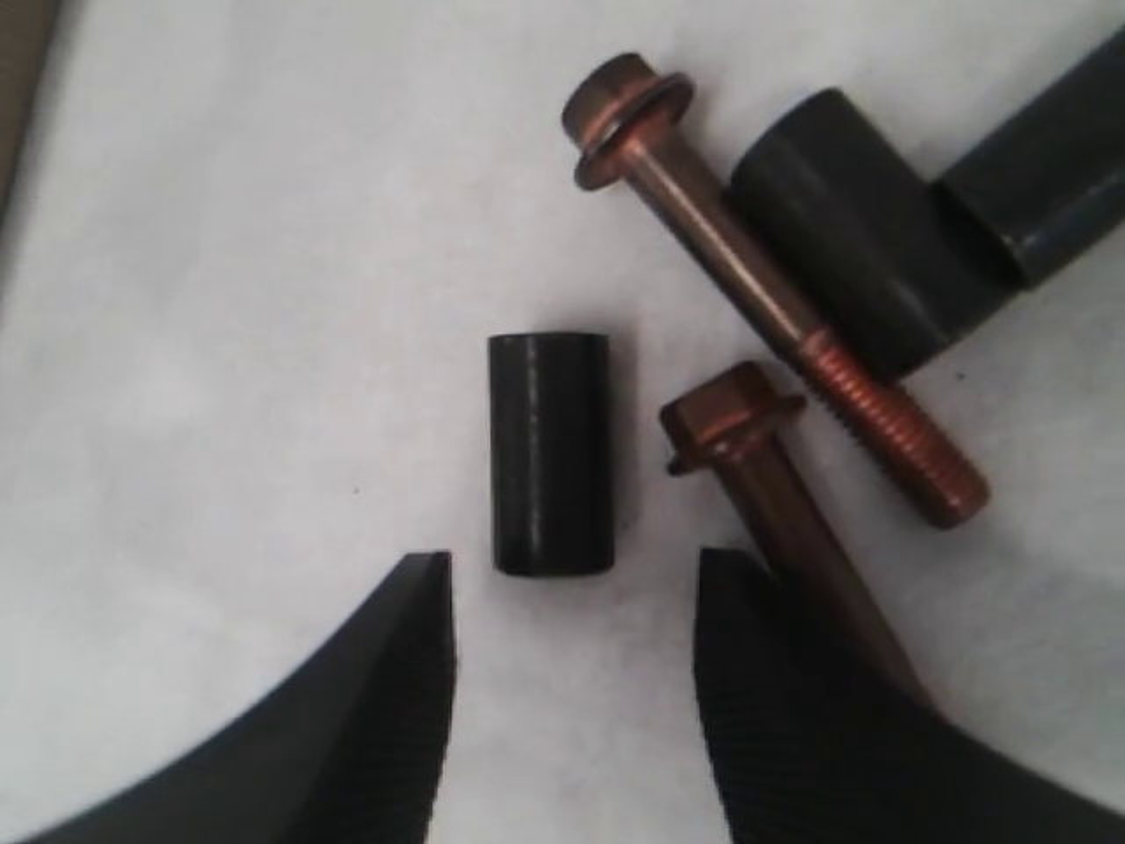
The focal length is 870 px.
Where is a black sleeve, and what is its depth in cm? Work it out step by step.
Position in the image: (552, 454)
Edges: (550, 332), (554, 577)
Apparent size = sqrt((554 - 550)^2 + (577 - 332)^2) = 245 px
Physical size: about 3.3 cm
Distance = focal length * physical size / apparent size = 870 * 3.3 / 245 = 11.7 cm
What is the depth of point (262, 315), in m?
0.148
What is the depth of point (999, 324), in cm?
11.1
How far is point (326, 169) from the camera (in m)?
0.143
